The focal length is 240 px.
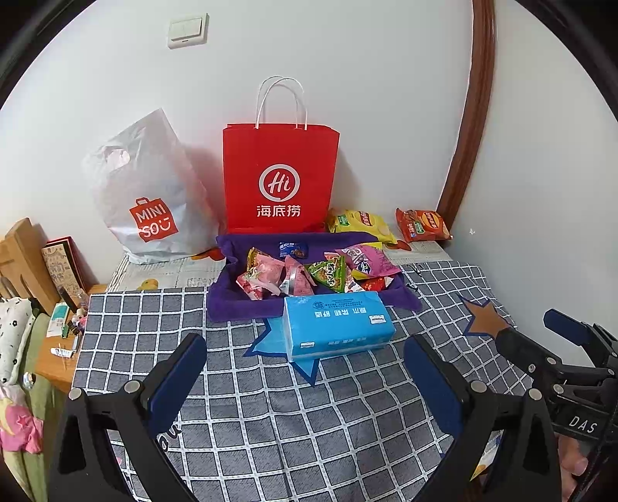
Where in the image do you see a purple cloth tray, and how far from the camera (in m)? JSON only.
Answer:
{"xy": [236, 305], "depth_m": 0.361}

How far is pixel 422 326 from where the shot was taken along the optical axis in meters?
0.401

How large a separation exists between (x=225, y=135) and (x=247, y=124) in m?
0.105

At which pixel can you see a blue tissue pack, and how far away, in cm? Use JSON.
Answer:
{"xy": [336, 324], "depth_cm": 32.3}

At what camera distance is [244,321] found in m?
0.377

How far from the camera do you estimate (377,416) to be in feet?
0.853

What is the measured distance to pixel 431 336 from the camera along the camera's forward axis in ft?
1.249

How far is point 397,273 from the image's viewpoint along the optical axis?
456mm

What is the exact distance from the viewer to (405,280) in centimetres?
49.3

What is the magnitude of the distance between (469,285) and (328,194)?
1.408ft

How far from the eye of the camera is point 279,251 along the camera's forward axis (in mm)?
528

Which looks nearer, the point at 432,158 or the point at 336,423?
the point at 336,423

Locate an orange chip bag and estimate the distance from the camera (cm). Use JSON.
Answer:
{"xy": [423, 225], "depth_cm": 65.9}

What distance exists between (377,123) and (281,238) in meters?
0.389

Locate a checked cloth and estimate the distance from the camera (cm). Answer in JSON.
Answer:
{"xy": [270, 417], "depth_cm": 25.5}

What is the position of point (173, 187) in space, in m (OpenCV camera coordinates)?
(-0.242, -0.150, 0.372)

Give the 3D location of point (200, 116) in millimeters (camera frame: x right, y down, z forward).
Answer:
(-231, -337, 411)

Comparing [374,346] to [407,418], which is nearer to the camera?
[407,418]

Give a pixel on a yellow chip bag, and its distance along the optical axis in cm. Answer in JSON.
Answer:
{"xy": [361, 224], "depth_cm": 60.1}

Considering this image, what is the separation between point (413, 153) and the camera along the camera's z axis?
22.93 inches

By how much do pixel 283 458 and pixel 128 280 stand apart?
45.4cm

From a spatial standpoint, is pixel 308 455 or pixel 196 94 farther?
pixel 196 94

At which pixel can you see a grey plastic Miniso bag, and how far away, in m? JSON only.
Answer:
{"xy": [151, 197], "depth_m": 0.365}
